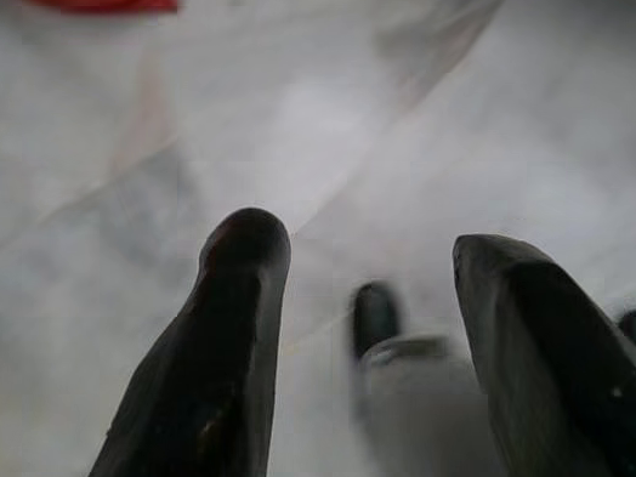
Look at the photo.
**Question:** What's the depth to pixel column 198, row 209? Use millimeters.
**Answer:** ~651 mm.

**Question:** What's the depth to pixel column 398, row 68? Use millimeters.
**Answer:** ~646 mm.

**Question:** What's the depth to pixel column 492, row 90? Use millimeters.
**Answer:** ~642 mm.

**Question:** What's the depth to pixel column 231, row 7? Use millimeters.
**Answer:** ~677 mm.

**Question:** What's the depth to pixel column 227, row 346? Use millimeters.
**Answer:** ~62 mm.

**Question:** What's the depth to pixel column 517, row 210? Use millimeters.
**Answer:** ~632 mm.

